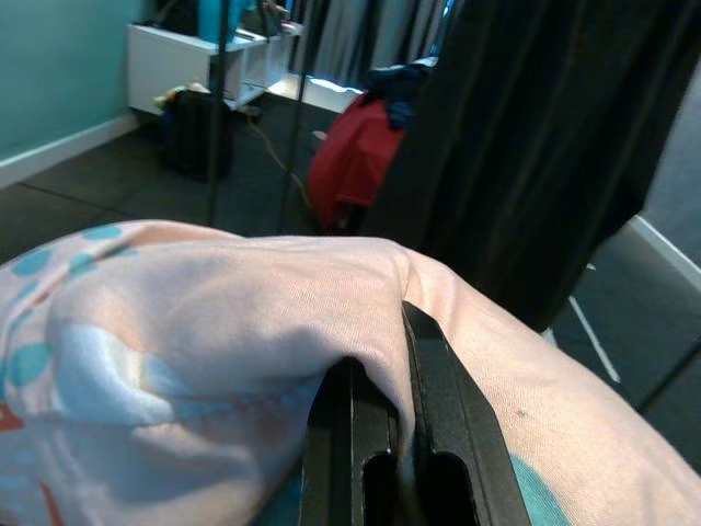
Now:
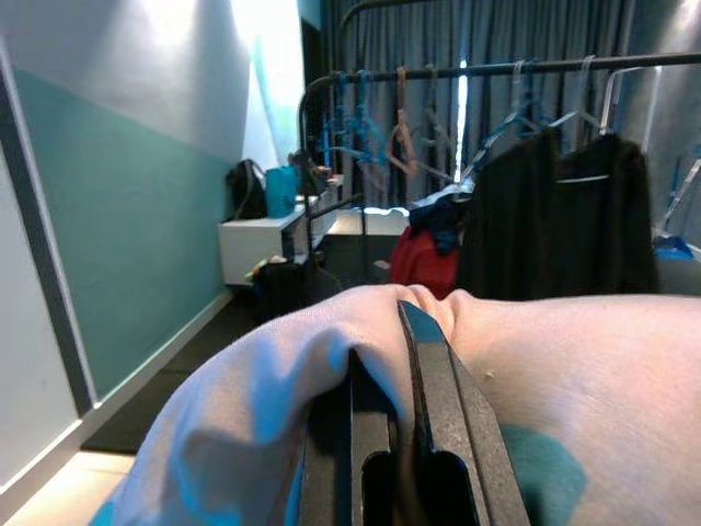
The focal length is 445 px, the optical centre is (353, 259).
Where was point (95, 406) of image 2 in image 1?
out of view
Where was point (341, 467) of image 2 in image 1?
on the gripper
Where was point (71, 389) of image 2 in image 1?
out of view
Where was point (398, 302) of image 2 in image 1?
on the gripper
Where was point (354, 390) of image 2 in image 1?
on the gripper
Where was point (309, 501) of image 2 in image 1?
on the gripper
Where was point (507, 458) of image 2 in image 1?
on the gripper
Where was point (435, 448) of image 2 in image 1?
on the gripper
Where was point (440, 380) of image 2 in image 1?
on the gripper
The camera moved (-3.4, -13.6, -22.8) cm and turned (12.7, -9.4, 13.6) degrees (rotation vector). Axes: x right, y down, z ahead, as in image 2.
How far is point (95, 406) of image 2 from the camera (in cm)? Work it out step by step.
Match in image 1: out of view, so can't triangulate
Depth by eye: about 146.4 cm
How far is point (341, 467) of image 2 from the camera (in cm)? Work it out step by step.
Match in image 1: it moves with the camera, so can't triangulate
Depth by eye: about 6.6 cm
